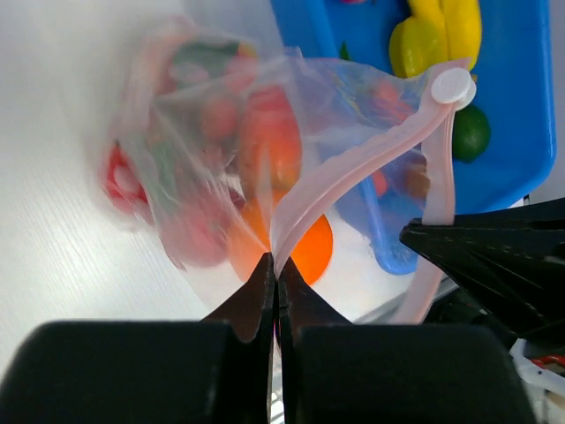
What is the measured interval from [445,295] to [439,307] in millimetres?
24

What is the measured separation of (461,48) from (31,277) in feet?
1.839

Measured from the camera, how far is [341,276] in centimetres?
50.8

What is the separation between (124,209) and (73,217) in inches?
1.93

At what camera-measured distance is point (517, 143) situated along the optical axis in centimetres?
47.1

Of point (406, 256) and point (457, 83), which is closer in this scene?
point (457, 83)

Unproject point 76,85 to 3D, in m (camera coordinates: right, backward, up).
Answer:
(-0.200, -0.327, 0.125)

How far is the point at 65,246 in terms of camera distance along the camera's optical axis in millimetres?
353

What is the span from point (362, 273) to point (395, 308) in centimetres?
10.8

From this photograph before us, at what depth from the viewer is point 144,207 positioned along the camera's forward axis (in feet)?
1.207

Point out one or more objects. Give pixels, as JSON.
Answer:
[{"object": "pink zipper strip", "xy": [354, 169]}]

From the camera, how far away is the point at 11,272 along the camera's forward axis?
33.8 cm

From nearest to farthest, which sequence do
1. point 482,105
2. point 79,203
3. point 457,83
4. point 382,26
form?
point 457,83 → point 79,203 → point 382,26 → point 482,105

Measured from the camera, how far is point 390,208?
13.80 inches

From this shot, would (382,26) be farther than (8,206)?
Yes

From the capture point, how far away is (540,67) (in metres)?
0.414

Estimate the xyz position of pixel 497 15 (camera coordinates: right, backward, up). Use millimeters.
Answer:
(268, -427, 250)

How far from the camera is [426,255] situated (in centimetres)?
19.8
